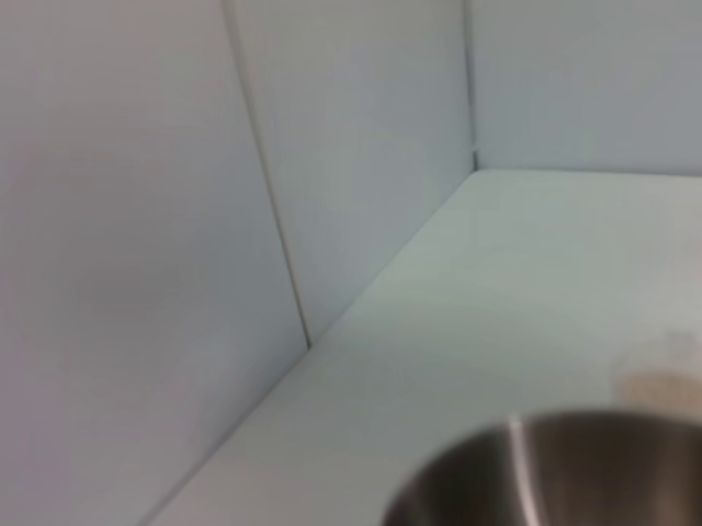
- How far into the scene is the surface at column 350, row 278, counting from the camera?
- The depth is 639 mm.
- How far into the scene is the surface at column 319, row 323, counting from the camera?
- The depth is 607 mm.
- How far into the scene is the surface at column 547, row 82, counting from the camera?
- The depth is 762 mm.
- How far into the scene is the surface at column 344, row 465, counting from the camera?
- The depth is 470 mm.
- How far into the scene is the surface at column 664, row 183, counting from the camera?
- The depth is 732 mm.
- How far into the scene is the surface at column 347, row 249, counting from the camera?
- The depth is 626 mm.
